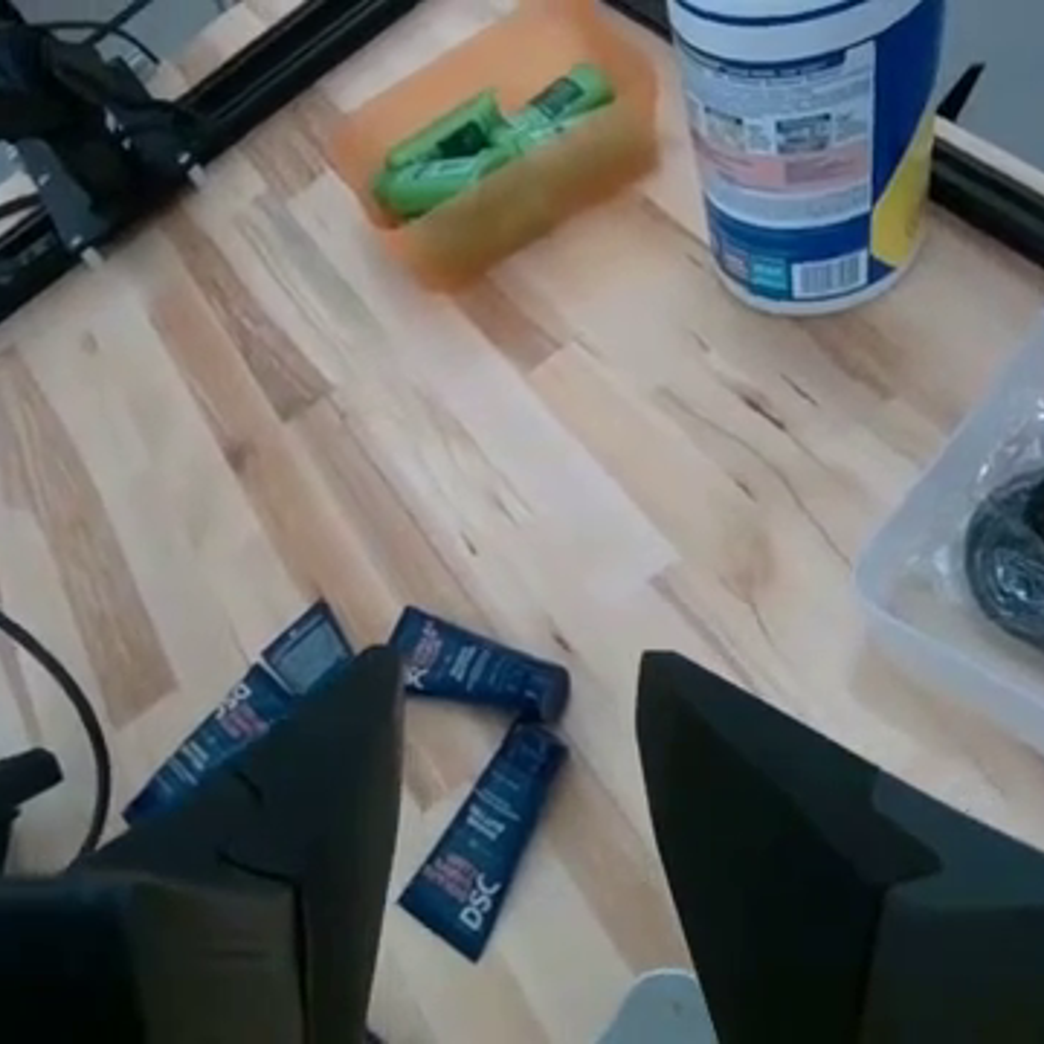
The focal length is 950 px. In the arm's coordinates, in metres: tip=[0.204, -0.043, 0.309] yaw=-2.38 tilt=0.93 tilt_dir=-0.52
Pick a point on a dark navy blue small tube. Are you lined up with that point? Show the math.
Dark navy blue small tube: pixel (453, 897)
Where the gripper would land if it went straight down: (749, 958)
Offset right in the image ≈ -0.124 m
Offset up in the image ≈ 0.028 m
Image right, in the arm's axes = (cos(yaw), sin(yaw)) = (cos(-2.38), sin(-2.38)) = (-0.724, -0.690)
Image up, in the arm's axes = (-sin(yaw), cos(yaw)) = (0.690, -0.724)
Move = offset right * image right + offset up * image up = -0.124 * (-0.724, -0.690) + 0.028 * (0.690, -0.724) = (0.109, 0.065) m
Target = tip + move = (0.204, -0.043) + (0.109, 0.065) = (0.313, 0.022) m
Length of the move = sqrt(0.109^2 + 0.065^2) = 0.127 m
Lined up (within 0.02 m)? 0.127 >= 0.02, so no
